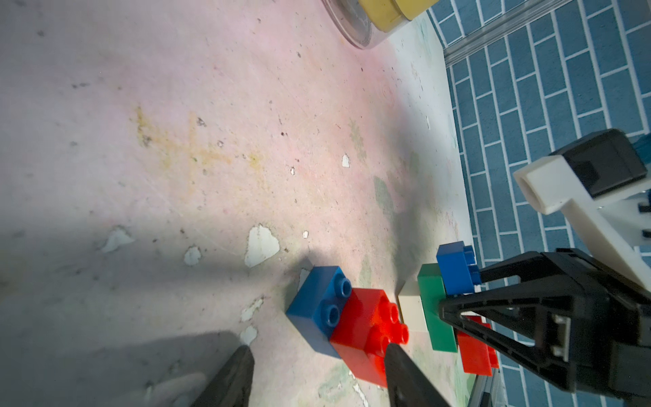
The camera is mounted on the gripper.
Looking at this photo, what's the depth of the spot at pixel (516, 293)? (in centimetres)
15.8 centimetres
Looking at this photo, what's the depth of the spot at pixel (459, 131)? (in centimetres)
63.3 centimetres
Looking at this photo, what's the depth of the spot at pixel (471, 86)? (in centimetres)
61.3 centimetres
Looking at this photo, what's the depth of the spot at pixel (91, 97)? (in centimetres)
7.2 centimetres
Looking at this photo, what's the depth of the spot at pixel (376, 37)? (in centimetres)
20.5 centimetres
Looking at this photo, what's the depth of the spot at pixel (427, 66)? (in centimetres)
44.5 centimetres
